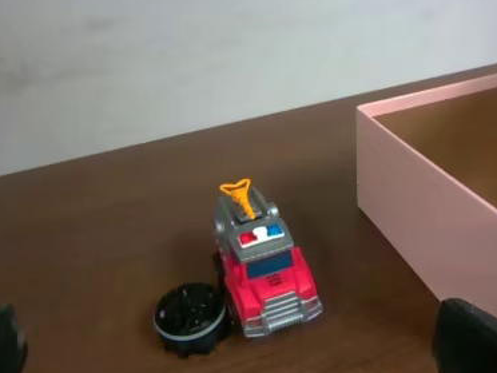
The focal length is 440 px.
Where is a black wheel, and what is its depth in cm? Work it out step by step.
Position in the image: (191, 316)
Opposite edges: (154, 324), (225, 314)
Size in the image = √((225 - 154)² + (324 - 314)²) = 72 px
True size ≈ 5.2 cm
Distance = focal length · true size / size in the image = 440 · 5.2 / 72 = 31.8 cm
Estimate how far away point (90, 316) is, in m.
0.346
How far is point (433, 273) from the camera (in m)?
0.303
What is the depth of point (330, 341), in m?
0.290
